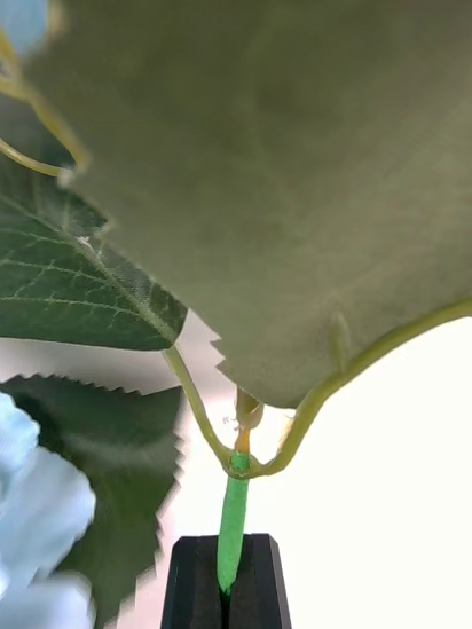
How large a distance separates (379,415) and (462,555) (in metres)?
0.055

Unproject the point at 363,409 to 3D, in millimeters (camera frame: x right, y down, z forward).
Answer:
(37, 28, 133)

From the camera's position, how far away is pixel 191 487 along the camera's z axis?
0.135 meters

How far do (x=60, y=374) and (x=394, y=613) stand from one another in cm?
13.0

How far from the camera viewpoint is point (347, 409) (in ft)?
0.436

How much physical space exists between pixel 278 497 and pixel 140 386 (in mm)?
54

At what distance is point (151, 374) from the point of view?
0.130m

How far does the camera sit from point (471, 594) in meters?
0.144

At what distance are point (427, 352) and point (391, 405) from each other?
1.9cm

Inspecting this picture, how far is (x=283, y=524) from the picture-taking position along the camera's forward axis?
0.137 meters

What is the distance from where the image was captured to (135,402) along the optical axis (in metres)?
0.130

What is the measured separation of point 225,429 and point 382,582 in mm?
72

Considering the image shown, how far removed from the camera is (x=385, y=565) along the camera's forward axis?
0.462 ft

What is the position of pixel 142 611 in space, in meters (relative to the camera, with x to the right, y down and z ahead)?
(-0.030, 0.096, 0.141)

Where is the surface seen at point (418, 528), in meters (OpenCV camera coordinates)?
(0.057, 0.067, 0.140)

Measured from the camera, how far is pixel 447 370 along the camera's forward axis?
0.435 ft

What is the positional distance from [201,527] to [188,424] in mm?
34

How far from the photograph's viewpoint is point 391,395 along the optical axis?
0.436 ft
